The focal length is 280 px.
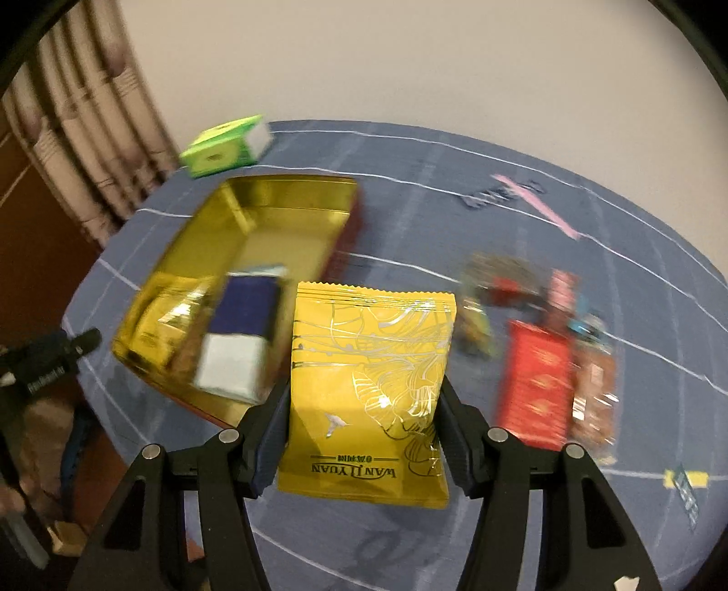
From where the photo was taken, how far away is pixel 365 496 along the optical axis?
93 mm

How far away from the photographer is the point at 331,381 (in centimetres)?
10.7

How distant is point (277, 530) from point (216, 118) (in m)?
0.816

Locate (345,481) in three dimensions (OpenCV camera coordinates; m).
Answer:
(-0.007, 0.067, 0.094)

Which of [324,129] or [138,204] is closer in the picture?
[324,129]

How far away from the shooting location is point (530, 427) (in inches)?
6.12

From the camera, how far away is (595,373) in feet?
0.515

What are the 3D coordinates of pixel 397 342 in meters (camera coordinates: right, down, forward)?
(0.014, 0.013, 0.112)

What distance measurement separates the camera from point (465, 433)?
0.077m

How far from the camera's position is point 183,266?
0.848ft

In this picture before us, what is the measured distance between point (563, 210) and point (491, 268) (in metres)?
0.192

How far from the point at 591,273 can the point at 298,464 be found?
31.7cm

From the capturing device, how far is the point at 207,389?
18.8cm

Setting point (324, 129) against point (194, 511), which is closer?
point (194, 511)

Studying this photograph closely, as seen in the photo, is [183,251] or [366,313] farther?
[183,251]

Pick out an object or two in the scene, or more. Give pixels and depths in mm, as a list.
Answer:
- gold tin (291,217): 297 mm
- yellow snack packet (369,387): 104 mm
- red packet (537,391): 168 mm

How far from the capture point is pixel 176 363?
19.4 centimetres

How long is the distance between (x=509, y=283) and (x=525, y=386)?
8.1cm
